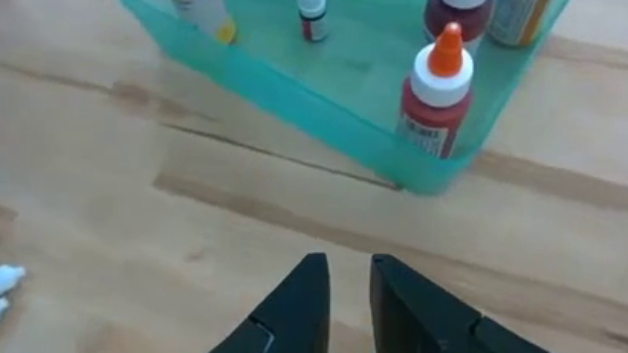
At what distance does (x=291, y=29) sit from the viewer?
36.8 cm

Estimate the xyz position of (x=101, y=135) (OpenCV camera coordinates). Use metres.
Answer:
(-0.147, -0.028, 0.345)

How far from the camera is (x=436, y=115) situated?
242mm

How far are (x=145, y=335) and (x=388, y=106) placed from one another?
208 mm

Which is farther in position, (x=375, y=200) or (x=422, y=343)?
(x=375, y=200)

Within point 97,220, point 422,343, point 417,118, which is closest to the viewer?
point 422,343

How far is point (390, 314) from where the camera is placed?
0.308ft

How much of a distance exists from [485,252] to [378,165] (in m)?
0.081

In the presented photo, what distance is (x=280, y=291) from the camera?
0.283ft

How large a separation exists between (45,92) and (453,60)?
296 mm

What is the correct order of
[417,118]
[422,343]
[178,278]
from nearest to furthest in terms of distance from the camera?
[422,343] → [417,118] → [178,278]

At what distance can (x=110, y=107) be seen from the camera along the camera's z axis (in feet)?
1.160

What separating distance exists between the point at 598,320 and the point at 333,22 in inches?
10.12

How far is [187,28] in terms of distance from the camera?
303 mm

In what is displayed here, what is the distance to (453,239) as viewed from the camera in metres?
0.294

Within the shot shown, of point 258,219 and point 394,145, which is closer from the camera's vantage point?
point 394,145

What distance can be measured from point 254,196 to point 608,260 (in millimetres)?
212

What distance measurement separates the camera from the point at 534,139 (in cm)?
31.6

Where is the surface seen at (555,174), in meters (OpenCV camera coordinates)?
(0.148, -0.001, 0.305)

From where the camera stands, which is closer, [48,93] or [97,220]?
[97,220]

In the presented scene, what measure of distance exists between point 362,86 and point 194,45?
4.46 inches

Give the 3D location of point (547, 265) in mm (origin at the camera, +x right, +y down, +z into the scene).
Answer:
(134, 51, 283)

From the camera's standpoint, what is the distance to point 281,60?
14.07 inches
